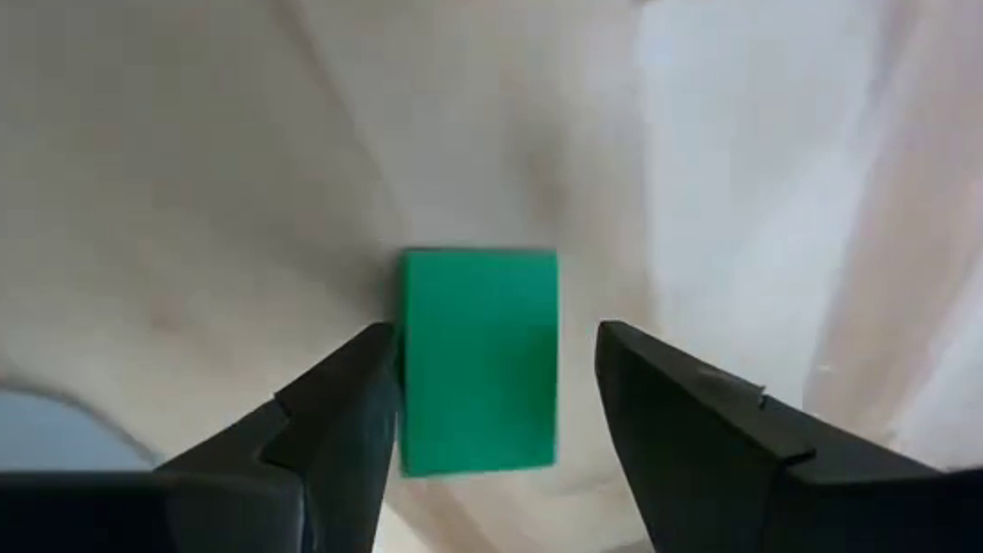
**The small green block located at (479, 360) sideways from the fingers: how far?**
6 millimeters left

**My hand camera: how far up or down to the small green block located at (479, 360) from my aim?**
4 millimeters down

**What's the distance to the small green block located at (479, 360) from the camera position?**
112 millimeters

